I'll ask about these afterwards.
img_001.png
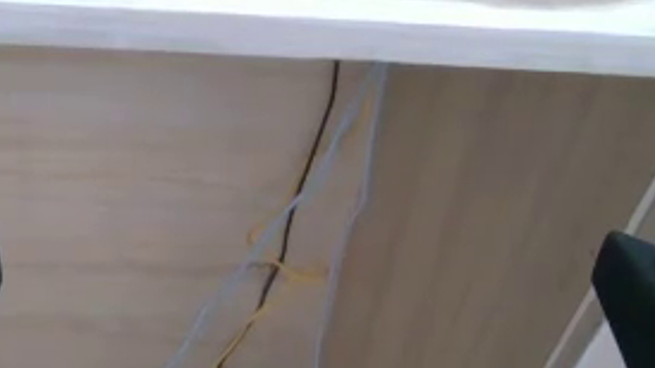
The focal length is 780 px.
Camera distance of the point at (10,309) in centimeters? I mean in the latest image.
108.5 centimetres
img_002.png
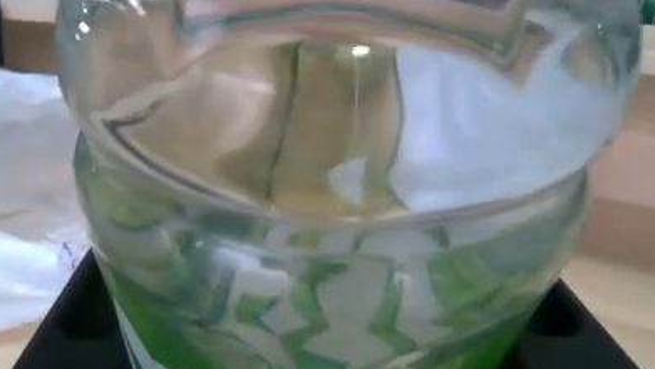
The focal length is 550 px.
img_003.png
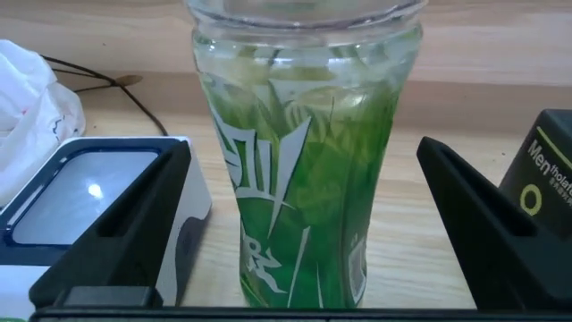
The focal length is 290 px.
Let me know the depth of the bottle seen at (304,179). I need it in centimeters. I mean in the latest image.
8.7 centimetres
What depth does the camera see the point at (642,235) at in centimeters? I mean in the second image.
56.5 centimetres
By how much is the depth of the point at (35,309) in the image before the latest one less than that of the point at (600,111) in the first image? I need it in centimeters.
8.5 centimetres
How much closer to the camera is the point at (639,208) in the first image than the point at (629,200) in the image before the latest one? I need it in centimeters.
19.4 centimetres
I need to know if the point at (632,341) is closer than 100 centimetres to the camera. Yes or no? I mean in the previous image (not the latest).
yes
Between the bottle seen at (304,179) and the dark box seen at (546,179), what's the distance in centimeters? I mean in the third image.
12.8 centimetres
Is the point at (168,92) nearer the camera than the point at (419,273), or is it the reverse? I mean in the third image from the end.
the point at (419,273)
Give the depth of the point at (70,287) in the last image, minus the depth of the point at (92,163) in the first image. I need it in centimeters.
-88.0 centimetres
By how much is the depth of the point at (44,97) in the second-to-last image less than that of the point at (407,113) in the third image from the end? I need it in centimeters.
29.2 centimetres
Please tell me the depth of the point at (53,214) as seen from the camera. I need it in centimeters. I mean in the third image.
16.1 centimetres
